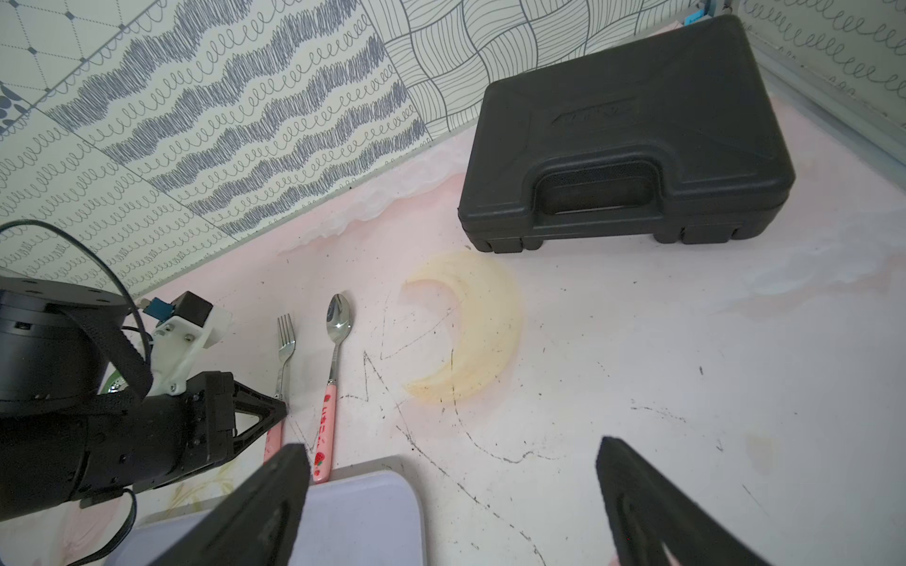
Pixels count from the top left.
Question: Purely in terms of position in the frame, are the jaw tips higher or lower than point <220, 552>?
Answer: The jaw tips are higher in the frame.

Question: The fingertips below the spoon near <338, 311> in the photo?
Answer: Yes.

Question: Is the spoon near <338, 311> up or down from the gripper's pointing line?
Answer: Go down.

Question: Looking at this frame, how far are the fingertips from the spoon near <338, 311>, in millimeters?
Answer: Approximately 297 mm.

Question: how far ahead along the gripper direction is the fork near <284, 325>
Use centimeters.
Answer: Still 27.9 cm.

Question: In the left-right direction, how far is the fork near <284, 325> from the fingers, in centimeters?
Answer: Maybe 21.7 cm left.

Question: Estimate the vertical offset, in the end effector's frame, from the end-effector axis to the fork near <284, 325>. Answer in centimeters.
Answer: Move 14.7 cm down.

